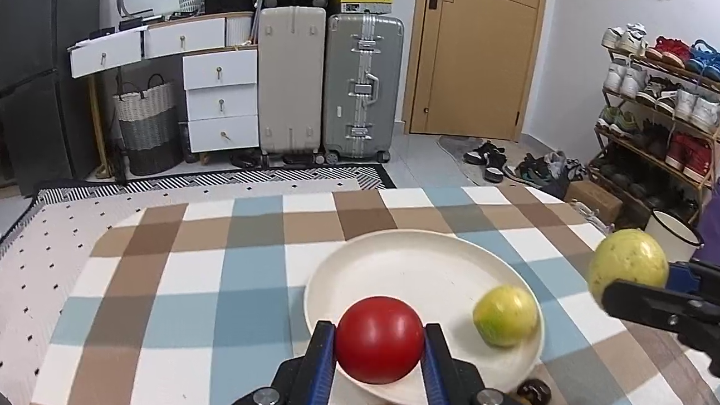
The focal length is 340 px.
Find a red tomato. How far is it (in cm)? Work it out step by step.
Pixel: (380, 347)
Opposite edges: (335, 340), (423, 340)
Size in pixels = 423 - 335 = 88 px
Real size ~ 3.0 cm
Distance from the camera = focal length * real size / size in pixels = 340 * 3.0 / 88 = 11.6 cm
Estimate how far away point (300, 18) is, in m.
1.368
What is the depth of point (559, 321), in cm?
32.5
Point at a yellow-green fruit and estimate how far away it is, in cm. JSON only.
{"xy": [505, 315], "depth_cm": 26.5}
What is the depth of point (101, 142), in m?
1.461
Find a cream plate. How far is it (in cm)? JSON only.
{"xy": [404, 257], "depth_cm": 37.5}
